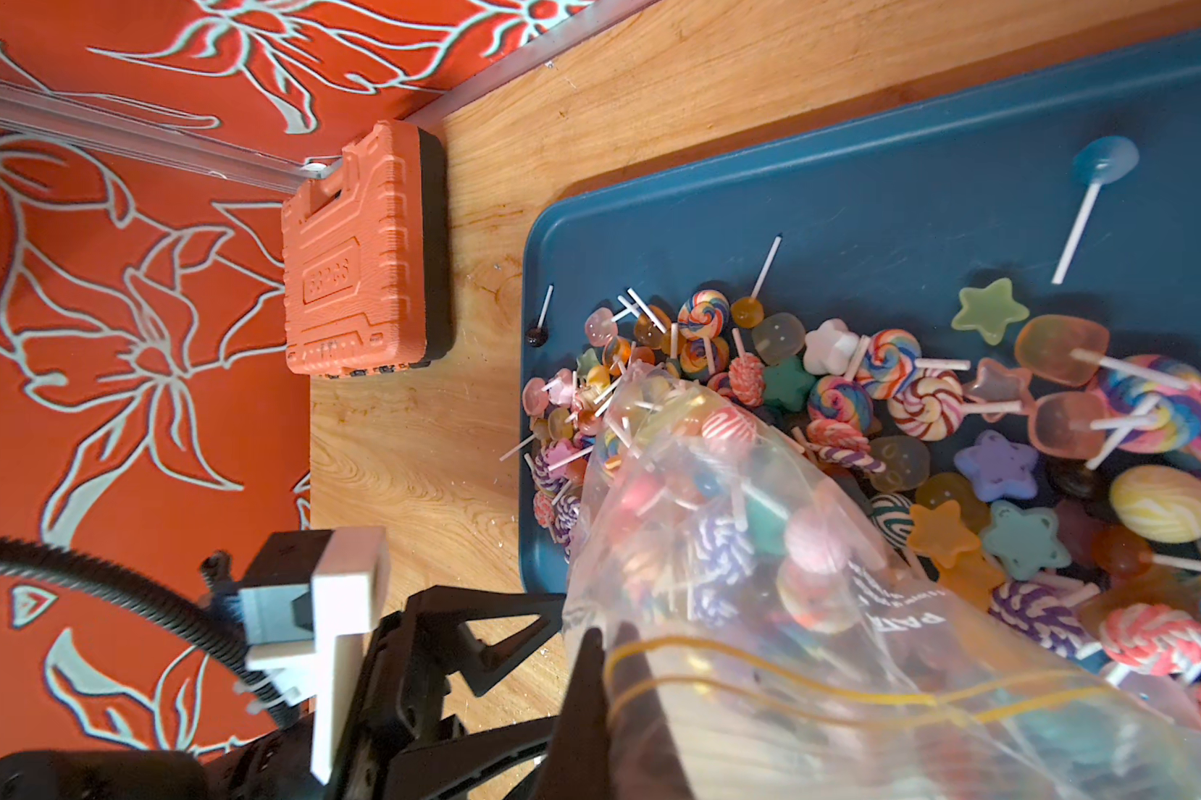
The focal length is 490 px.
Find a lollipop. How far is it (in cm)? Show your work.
Position in the image: (1150, 636)
Endpoints: (1146, 603), (1160, 675)
Size in the image = sqrt((1160 - 1146)^2 + (675 - 603)^2) = 73 px
Real size: about 2.3 cm
Distance from the camera = focal length * real size / size in the image = 490 * 2.3 / 73 = 15.4 cm
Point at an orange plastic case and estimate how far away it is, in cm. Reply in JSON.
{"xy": [368, 314], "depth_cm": 42.0}
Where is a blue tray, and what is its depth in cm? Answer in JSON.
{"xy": [923, 199], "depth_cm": 19.6}
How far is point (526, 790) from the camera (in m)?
0.171
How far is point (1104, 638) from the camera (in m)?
0.149
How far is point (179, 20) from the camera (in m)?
0.387
